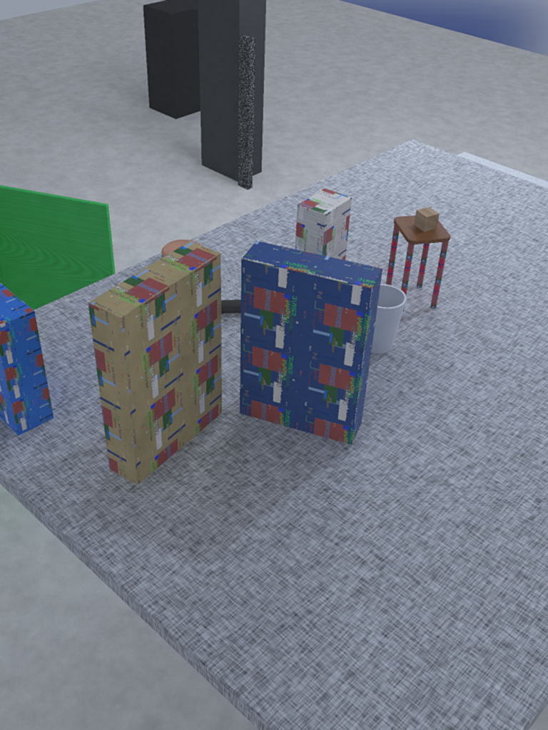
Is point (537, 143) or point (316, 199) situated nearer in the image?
point (316, 199)

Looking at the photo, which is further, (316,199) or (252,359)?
(316,199)

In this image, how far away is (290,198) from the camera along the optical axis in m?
1.873

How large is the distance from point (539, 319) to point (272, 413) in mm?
586

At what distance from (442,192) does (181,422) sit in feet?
3.425

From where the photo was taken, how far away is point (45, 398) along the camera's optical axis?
122.2 centimetres

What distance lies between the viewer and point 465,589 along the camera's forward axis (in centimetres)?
102.8

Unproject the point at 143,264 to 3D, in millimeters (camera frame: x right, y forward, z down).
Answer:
(-261, 1622, -203)

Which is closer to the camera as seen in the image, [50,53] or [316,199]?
[316,199]

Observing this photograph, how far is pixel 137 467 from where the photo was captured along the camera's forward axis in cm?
112.9

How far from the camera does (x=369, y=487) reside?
3.807 ft

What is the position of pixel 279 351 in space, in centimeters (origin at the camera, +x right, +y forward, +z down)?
(0.8, 117.4, -1.9)

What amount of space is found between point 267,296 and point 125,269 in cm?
56.5

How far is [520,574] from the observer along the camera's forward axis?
3.440 ft

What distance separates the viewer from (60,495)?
113.0 centimetres

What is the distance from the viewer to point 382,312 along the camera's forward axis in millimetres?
1348

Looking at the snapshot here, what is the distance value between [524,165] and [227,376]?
3.117 metres
